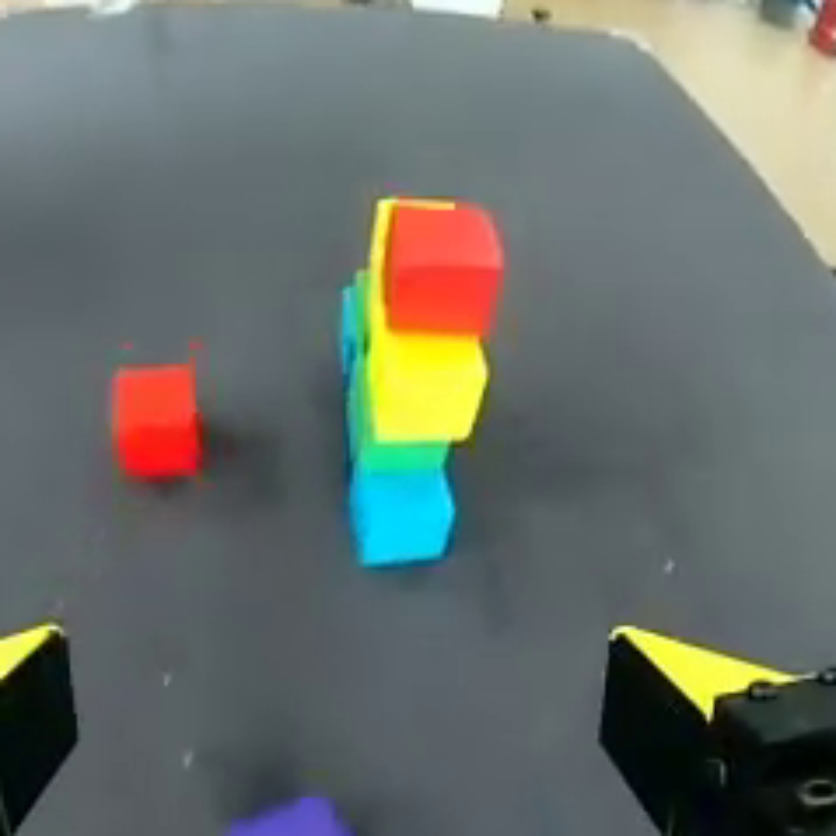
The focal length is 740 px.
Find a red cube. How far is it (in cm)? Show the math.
Pixel: (152, 397)
Edge pixels: (155, 369), (155, 477)
Size in pixels = 477 - 369 = 108 px
Actual size ≈ 4.2 cm
Distance from the camera = focal length * actual size / size in pixels = 740 * 4.2 / 108 = 28.8 cm
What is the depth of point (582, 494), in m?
0.296
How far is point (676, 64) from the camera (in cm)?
289.6
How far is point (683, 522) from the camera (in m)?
0.290
